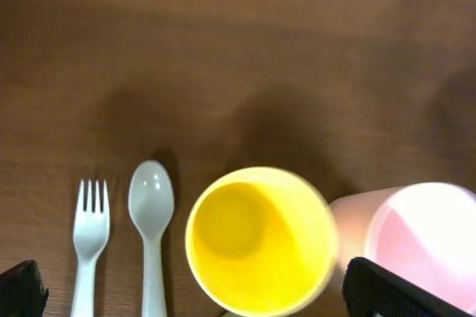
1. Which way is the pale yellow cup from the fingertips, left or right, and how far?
2 inches to the right
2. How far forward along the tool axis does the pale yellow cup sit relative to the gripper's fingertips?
roughly 5 inches
